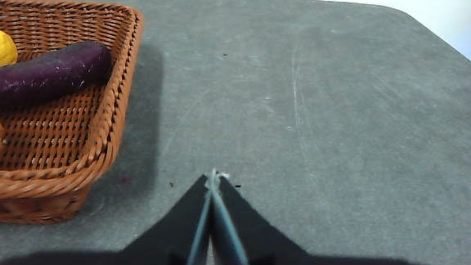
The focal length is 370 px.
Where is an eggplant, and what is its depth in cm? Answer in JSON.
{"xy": [57, 74], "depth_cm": 32.1}
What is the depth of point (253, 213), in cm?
9.8
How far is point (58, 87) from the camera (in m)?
0.326
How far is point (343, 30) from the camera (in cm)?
62.1
